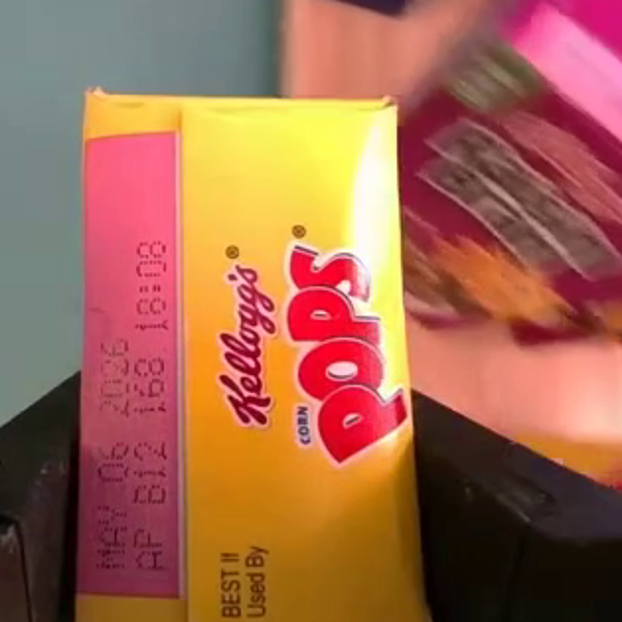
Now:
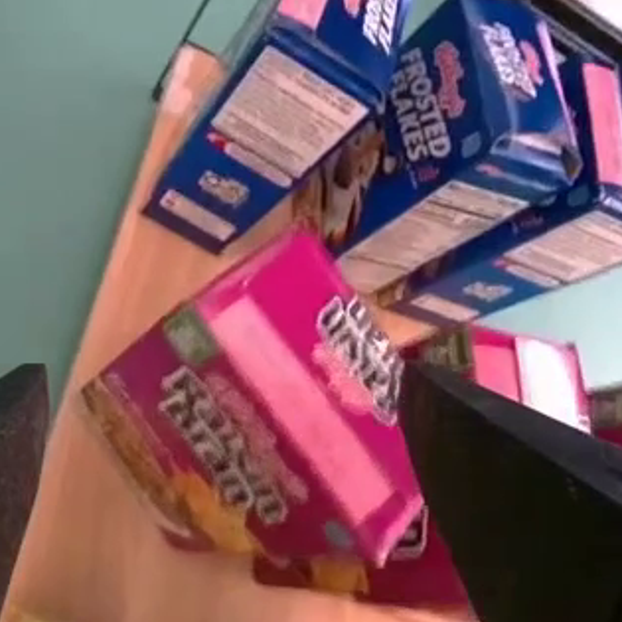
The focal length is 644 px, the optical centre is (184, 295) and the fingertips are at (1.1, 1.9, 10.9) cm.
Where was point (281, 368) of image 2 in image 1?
[611, 79]
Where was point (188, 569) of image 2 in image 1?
[447, 347]
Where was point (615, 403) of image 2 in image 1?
out of view
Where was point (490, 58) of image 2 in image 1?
out of view
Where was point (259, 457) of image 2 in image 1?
[577, 196]
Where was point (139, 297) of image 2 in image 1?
[329, 91]
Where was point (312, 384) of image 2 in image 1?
out of view
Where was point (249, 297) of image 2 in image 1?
[560, 11]
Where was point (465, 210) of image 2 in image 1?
out of view
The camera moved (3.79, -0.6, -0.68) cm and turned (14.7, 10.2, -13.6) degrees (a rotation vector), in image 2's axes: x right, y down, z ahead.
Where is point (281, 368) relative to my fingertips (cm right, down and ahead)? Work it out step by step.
In image 1: (611, 79)
Lens distortion: small
Without the rotation = (611, 79) rotated by (-14.7, -10.2, 13.6) degrees = (467, 342)
Disparity in x = 467 − 281 = 186 px
Pixels from centre = 467 − 184 = 283 px
Depth = (focal length × move right − pixels from centre × move ahead) ÷ disparity = (644 × 3.79 − 283 × (-0.68)) ÷ 186 = (2440.76 − (-192.44)) ÷ 186 = 2633.2 ÷ 186 = 14.2 cm
Right of the camera = (x − centre x) × depth ÷ focal length = (281 − 184) × 14.2 ÷ 644 = 2.1 cm
Down from the camera = (y − centre y) × depth ÷ focal length = (368 − 295) × 14.2 ÷ 644 = 1.6 cm
Offset = (right, down, depth) − fingertips = (2.1, 1.6, 14.2) − (1.1, 1.9, 10.9) = (1.0, -0.3, 3.3) cm
Between the fingers? no
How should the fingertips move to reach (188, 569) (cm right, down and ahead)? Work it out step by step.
In image 1: (447, 347)
Lens distortion: small
Without the rotation = (447, 347) rotated by (-14.7, -10.2, 13.6) degrees = (295, 561)
Disparity in x = 295 − 188 = 107 px
Pixels from centre = 295 − 184 = 111 px
Depth = (focal length × move right − pixels from centre × move ahead) ÷ disparity = (644 × 3.79 − 111 × (-0.68)) ÷ 107 = (2440.76 − (-75.48)) ÷ 107 = 2516.24 ÷ 107 = 23.5 cm
Right of the camera = (x − centre x) × depth ÷ focal length = (188 − 184) × 23.5 ÷ 644 = 0.1 cm
Down from the camera = (y − centre y) × depth ÷ focal length = (569 − 295) × 23.5 ÷ 644 = 10.0 cm
Offset = (right, down, depth) − fingertips = (0.1, 10.0, 23.5) − (1.1, 1.9, 10.9) = (-1.0, 8.1, 12.6) cm
Between the fingers? no
